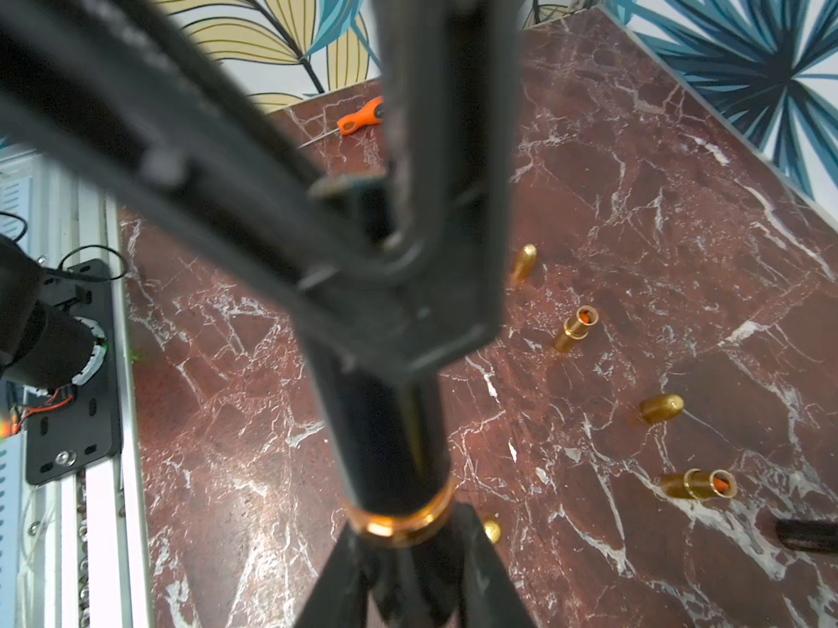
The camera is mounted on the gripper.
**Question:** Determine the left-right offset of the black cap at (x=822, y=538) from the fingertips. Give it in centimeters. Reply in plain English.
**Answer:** Measured left/right from the fingertips, the black cap at (x=822, y=538) sits 28.1 centimeters to the right.

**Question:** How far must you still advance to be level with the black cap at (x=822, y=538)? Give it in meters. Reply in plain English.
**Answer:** Along where the gripper points, the separation between its tips and the black cap at (x=822, y=538) is 0.101 meters.

